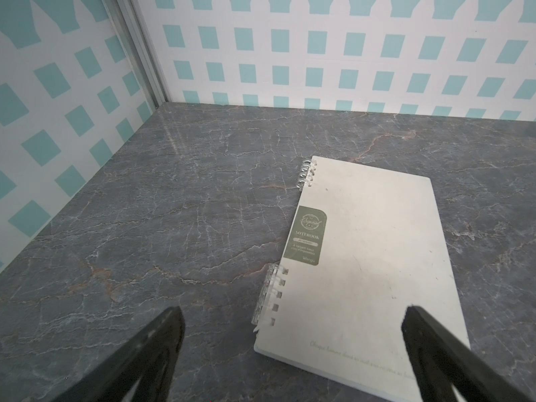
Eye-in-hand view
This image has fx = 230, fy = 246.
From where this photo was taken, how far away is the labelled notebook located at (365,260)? 8.2 in
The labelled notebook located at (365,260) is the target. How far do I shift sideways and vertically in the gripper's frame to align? right 2.8 in / down 2.2 in
